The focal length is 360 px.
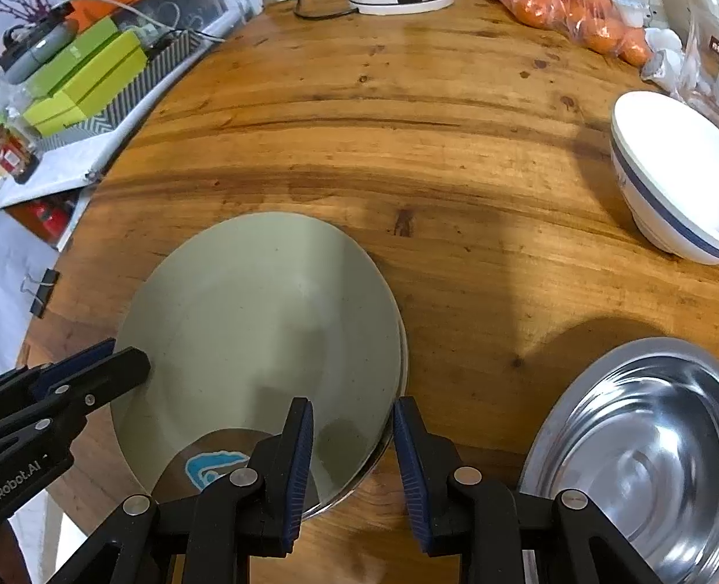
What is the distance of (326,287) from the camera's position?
0.15 m

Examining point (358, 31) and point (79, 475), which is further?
point (358, 31)

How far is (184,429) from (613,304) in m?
0.22

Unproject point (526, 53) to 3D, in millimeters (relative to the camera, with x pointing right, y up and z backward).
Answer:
(164, 236, -264)

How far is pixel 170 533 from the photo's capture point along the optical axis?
0.06 m

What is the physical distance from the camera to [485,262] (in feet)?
0.58

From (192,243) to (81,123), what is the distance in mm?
431

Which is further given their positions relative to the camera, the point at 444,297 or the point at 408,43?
the point at 408,43

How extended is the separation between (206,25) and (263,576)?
0.80m

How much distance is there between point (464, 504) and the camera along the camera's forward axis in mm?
66

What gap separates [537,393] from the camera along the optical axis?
0.469 feet

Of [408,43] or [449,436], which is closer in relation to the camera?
[449,436]

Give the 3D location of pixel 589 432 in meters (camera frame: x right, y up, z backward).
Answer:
(0.098, -0.057, -0.119)

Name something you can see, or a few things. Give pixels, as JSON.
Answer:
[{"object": "blue band", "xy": [671, 204]}, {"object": "blue sticker", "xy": [209, 470]}, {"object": "steel dish", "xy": [651, 456]}]

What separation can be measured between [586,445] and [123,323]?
23.5 centimetres

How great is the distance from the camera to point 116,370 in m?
0.13

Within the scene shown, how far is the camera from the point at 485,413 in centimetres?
14.4

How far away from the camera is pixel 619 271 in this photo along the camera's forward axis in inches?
6.20
